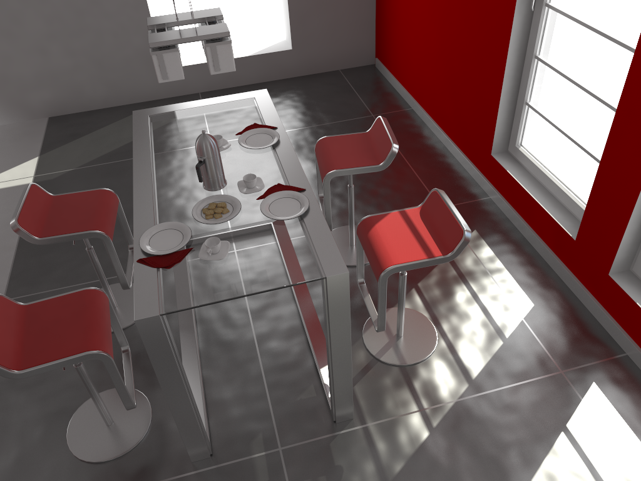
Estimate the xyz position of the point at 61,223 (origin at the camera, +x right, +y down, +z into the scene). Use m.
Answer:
(-1.35, -0.09, 2.88)

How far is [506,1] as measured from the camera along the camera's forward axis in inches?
133

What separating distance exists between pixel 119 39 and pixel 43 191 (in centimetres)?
272

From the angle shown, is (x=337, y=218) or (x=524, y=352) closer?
(x=524, y=352)

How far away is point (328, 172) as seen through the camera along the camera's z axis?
123 inches

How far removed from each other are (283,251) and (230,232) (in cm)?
27

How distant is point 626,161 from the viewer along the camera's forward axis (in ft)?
8.81

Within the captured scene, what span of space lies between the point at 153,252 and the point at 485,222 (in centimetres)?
244

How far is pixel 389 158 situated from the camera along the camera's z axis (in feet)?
10.2

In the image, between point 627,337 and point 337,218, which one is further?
point 337,218

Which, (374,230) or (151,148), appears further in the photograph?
(151,148)

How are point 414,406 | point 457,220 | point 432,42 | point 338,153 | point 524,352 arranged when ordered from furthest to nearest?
point 432,42, point 338,153, point 524,352, point 414,406, point 457,220

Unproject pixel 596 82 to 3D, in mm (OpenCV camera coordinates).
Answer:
(1467, -839, 2948)

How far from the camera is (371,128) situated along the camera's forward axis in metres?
3.40

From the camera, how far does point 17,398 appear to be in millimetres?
2950

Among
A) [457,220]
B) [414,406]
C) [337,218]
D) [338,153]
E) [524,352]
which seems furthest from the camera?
[337,218]

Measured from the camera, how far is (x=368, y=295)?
2974 mm

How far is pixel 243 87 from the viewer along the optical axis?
5743 mm

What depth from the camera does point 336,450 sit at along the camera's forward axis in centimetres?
262

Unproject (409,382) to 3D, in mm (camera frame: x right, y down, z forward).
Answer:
(461, 739, 2892)

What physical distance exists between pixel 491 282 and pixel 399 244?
1.08 m

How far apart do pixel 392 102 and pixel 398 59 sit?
1.38 feet

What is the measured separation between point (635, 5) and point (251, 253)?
6.97 feet
